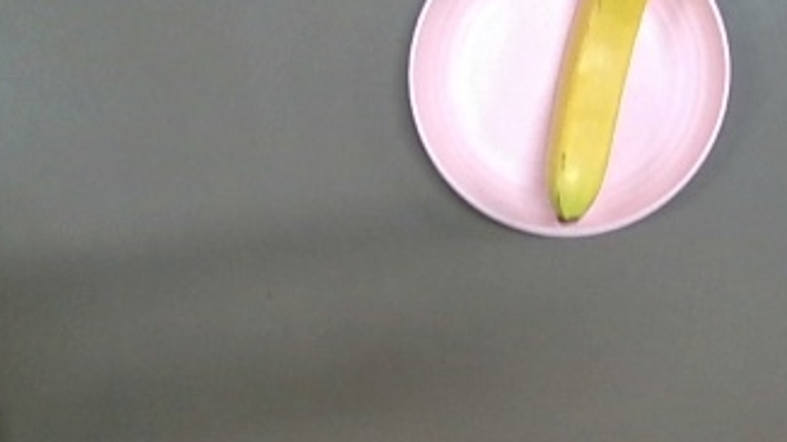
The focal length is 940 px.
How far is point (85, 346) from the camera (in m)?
0.630
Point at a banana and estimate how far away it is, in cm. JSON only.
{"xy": [602, 64], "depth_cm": 54.7}
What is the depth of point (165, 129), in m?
0.606
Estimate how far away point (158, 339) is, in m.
0.628
